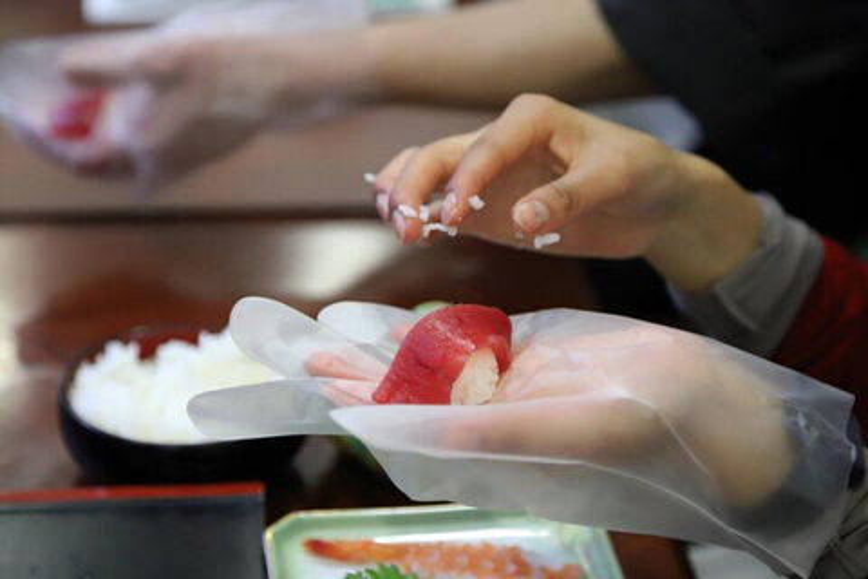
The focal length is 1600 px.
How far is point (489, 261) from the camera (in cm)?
95.0
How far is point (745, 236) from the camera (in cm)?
83.3
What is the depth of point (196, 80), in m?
1.06
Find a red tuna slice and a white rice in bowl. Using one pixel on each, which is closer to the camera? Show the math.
Red tuna slice: pixel (449, 357), depth ≈ 61.5 cm
White rice in bowl: pixel (158, 386), depth ≈ 75.0 cm
Compare the depths: 61.5 < 75.0
Answer: red tuna slice
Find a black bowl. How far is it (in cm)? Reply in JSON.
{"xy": [165, 455], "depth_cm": 69.8}
